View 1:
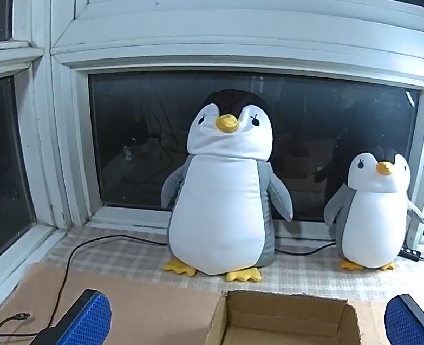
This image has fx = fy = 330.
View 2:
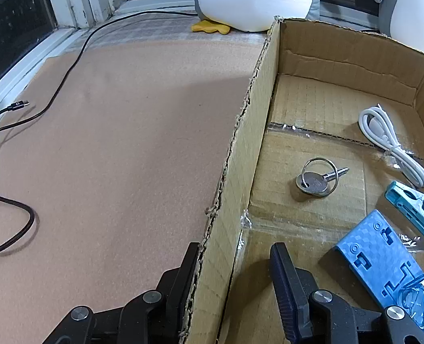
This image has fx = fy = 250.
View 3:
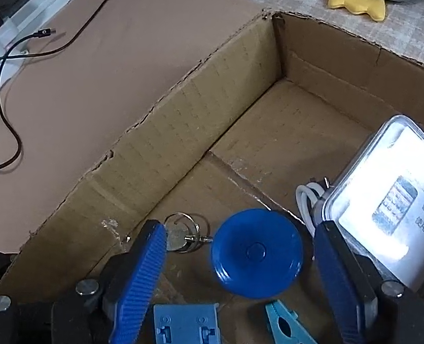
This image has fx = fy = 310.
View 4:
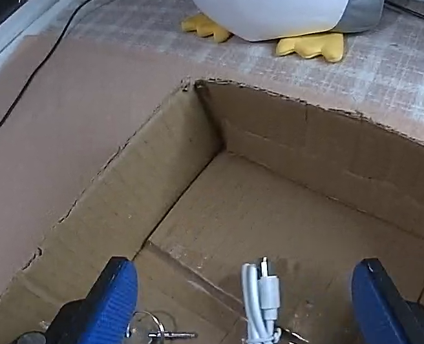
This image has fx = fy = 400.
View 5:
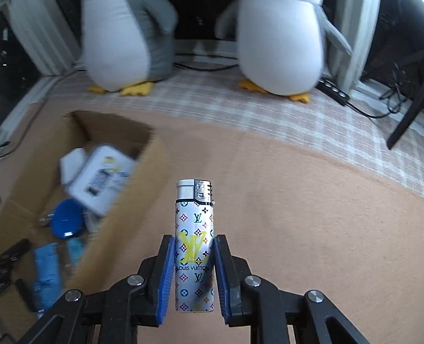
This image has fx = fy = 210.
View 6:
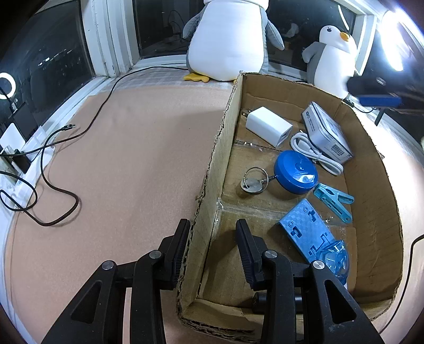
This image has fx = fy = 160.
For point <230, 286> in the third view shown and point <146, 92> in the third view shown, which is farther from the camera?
point <146, 92> in the third view shown

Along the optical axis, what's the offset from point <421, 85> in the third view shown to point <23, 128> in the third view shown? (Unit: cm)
15.4

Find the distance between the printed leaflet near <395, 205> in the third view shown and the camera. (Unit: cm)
12.4

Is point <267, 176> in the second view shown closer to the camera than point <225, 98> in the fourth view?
Yes.

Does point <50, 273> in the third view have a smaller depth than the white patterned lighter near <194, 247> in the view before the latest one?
No.

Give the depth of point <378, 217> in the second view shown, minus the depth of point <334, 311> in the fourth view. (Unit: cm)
-6.6

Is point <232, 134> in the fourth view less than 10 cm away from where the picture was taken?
No.

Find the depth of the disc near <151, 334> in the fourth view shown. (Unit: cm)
20.6

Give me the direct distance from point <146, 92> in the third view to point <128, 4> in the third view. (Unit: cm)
16.1

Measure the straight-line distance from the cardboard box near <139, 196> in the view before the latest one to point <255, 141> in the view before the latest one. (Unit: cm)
14.5

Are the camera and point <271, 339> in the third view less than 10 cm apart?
No.

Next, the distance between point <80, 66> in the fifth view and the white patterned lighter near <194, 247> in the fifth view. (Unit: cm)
61.8

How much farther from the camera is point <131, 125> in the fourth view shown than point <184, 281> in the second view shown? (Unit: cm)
23.1

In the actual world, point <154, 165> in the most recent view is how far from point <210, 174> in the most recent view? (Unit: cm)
10.0

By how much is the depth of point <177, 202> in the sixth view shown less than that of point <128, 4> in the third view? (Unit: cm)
18.3

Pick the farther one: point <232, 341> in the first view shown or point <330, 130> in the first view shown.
point <330, 130> in the first view shown

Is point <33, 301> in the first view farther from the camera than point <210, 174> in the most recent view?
Yes.

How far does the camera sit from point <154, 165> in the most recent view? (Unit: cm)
17.1

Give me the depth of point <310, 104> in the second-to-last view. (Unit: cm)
27.2

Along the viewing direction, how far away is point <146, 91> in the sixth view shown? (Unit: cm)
27.5

